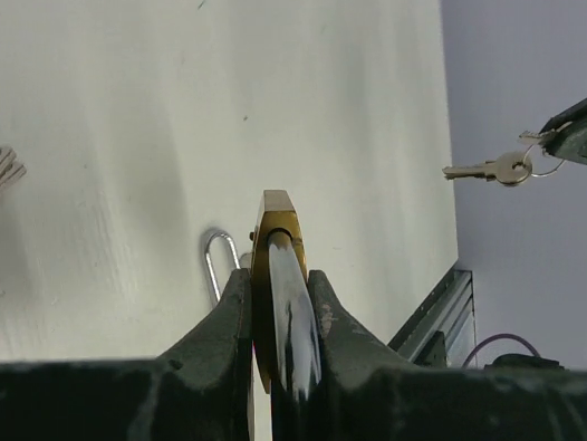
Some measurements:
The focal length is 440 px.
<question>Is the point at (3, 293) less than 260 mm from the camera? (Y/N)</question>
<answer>Y</answer>
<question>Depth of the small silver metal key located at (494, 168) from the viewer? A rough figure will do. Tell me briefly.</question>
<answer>I'd say 233 mm.</answer>
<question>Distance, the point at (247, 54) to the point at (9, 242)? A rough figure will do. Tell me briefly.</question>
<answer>Roughly 180 mm.</answer>
